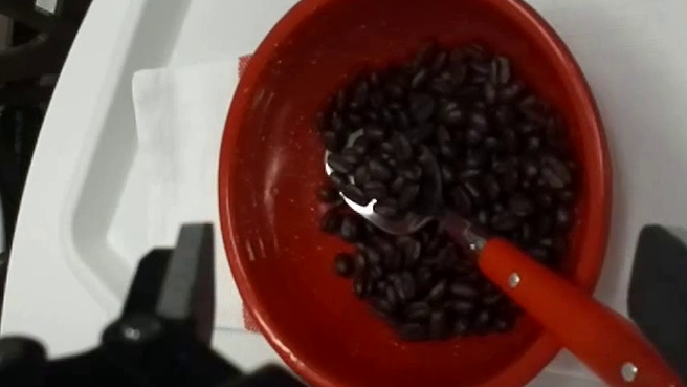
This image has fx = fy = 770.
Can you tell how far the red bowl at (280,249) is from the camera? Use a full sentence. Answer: The camera is separated from the red bowl at (280,249) by 33.5 centimeters.
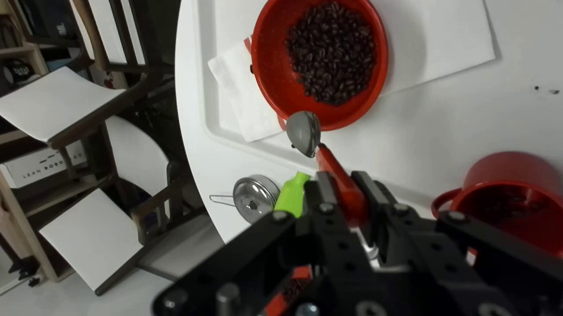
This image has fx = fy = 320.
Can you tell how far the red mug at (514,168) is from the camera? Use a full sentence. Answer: The camera is separated from the red mug at (514,168) by 27.1 centimeters.
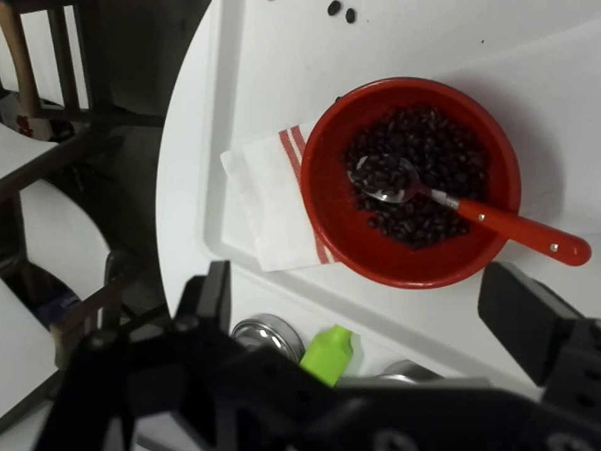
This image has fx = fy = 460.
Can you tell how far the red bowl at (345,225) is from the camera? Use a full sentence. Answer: The camera is separated from the red bowl at (345,225) by 41.0 centimeters.
